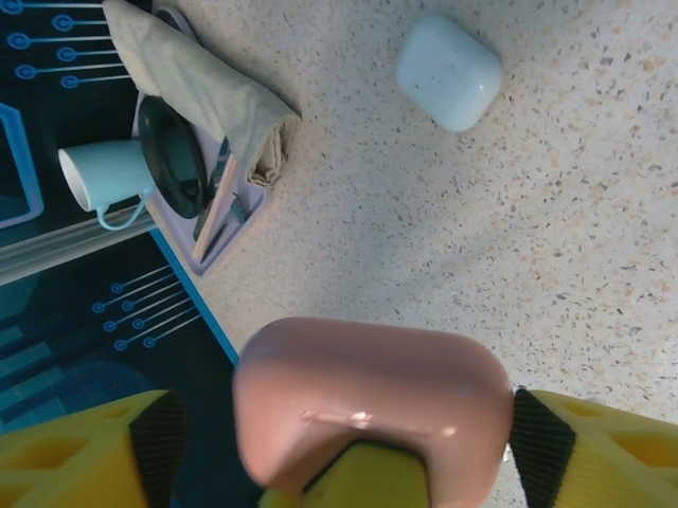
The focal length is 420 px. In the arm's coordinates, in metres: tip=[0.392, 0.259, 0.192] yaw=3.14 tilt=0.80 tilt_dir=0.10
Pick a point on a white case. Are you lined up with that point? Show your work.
White case: pixel (450, 72)
Where the gripper would land if lowered straight down: (346, 412)
Offset right in the picture ≈ -0.081 m (as if seen from straight overhead; perspective puts the point's pixel right of the landing spot)
Offset up in the picture ≈ 0.052 m
Picture right, in the arm's axes = (cos(yaw), sin(yaw)) = (cos(3.14), sin(3.14)) = (-1.000, 0.002)
Picture up, in the arm's axes = (-sin(yaw), cos(yaw)) = (-0.002, -1.000)
Move = offset right × picture right + offset up × picture up = -0.081 × (-1.000, 0.002) + 0.052 × (-0.002, -1.000) = (0.081, -0.052) m
New position = tip + move = (0.392, 0.259) + (0.081, -0.052) = (0.473, 0.207) m
Distance to move = √(0.081² + (-0.052)²) = 0.096 m
Lined up (within 0.02 m)? 0.096 ≥ 0.02, so no
